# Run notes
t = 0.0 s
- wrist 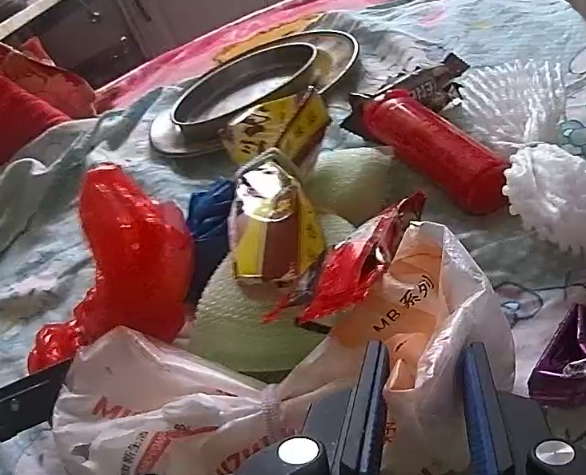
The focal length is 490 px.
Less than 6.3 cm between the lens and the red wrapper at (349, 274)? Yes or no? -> No
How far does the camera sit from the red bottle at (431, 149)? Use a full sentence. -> From the lens, the red bottle at (431, 149) is about 23.5 cm away.
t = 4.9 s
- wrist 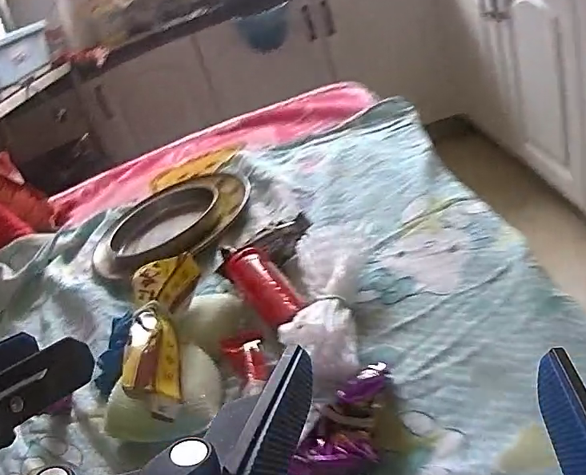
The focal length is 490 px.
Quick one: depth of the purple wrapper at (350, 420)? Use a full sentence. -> The range from the camera to the purple wrapper at (350, 420) is 25.3 cm.
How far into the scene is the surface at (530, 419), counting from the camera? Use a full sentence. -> The range from the camera to the surface at (530, 419) is 22.3 cm.
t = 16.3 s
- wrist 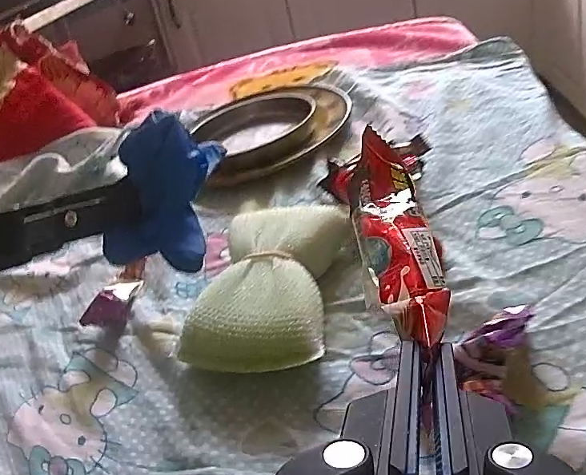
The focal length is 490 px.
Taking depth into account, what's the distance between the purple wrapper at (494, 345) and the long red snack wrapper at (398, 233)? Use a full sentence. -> The distance from the purple wrapper at (494, 345) to the long red snack wrapper at (398, 233) is 9.4 cm.
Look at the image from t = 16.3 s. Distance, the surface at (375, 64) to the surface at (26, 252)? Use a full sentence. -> The surface at (375, 64) and the surface at (26, 252) are 56.5 cm apart.
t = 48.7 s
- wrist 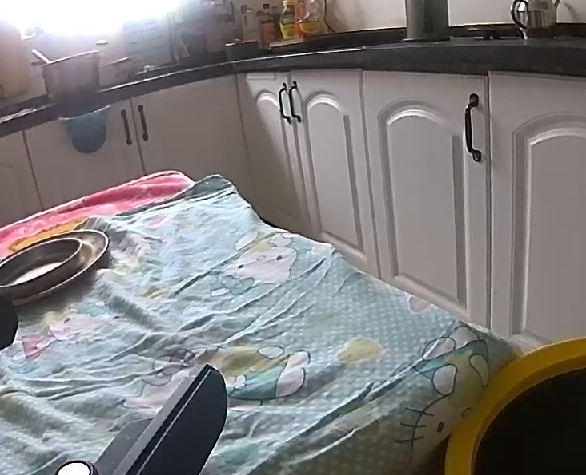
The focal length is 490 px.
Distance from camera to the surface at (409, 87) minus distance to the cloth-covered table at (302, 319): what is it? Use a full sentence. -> In this image, the surface at (409, 87) is behind the cloth-covered table at (302, 319) by roughly 58.3 cm.
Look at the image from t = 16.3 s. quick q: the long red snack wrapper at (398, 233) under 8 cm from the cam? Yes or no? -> No
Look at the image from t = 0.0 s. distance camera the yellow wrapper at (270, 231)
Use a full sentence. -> The yellow wrapper at (270, 231) is at a depth of 18.0 cm.
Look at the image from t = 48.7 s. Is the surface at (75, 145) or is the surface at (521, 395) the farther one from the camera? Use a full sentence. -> Between the surface at (75, 145) and the surface at (521, 395), the one lying at greater depth is the surface at (75, 145).
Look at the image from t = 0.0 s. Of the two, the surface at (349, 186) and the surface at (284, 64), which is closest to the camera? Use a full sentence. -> Comparing how far the surface at (349, 186) and the surface at (284, 64) are from the camera, the nearer is the surface at (349, 186).
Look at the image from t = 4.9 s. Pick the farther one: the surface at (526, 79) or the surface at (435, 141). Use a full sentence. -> Seen from the camera, of the surface at (526, 79) and the surface at (435, 141) the further one is the surface at (435, 141).
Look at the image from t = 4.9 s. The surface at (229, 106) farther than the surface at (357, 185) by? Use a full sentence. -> The depth of the surface at (229, 106) exceeds that of the surface at (357, 185) by 118.0 cm.
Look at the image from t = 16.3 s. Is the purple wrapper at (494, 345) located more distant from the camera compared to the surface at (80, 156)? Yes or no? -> No
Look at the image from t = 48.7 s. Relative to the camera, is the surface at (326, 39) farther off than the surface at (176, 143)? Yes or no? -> No
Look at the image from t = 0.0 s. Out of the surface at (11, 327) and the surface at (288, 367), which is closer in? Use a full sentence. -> Comparing the surface at (11, 327) and the surface at (288, 367), the smaller distance from the camera belongs to the surface at (288, 367).
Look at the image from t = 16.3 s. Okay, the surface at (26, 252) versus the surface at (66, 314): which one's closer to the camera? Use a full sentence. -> In the comparison between the surface at (26, 252) and the surface at (66, 314), the closer to the camera is the surface at (26, 252).
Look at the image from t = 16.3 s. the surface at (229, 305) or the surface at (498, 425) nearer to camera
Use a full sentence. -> Between the surface at (498, 425) and the surface at (229, 305), the nearer to the camera turns out to be the surface at (498, 425).
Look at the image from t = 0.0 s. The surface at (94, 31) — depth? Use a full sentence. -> The surface at (94, 31) is at a depth of 145.3 cm.
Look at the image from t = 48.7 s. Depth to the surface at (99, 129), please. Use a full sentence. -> The surface at (99, 129) appears at a camera distance of 160.1 cm.
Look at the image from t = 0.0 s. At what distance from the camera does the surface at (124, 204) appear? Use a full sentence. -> The estimated depth of the surface at (124, 204) from the camera is 20.3 cm.
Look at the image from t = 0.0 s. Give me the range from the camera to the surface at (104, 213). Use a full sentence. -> From where the picture was taken, the surface at (104, 213) is about 20.5 cm away.
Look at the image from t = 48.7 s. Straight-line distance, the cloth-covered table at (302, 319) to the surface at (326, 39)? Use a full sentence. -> The 3D distance between the cloth-covered table at (302, 319) and the surface at (326, 39) comes to 120.6 cm.
